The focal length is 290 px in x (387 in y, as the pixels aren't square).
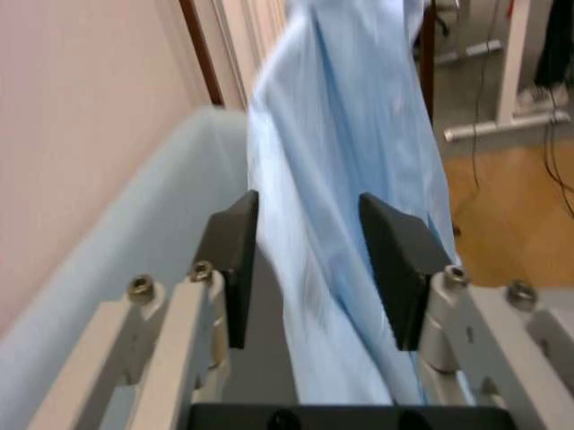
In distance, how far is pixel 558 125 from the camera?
4.837 feet

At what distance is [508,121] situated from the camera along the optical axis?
1.596 m

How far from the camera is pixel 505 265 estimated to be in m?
1.117

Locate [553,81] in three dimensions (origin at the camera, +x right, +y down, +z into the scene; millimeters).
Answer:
(1499, -564, 1604)

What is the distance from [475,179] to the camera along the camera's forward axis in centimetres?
141.1

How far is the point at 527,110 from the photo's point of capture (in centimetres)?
157.8

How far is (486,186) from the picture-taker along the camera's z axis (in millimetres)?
1366

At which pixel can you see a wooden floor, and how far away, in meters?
(511, 215), 1.238 meters

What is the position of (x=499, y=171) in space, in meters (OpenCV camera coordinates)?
(1.045, -0.163, 1.400)

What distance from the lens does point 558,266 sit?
106.0 centimetres

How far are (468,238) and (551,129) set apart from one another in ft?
2.461

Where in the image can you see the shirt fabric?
[341, 161]

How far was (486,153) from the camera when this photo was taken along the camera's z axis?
1494 mm
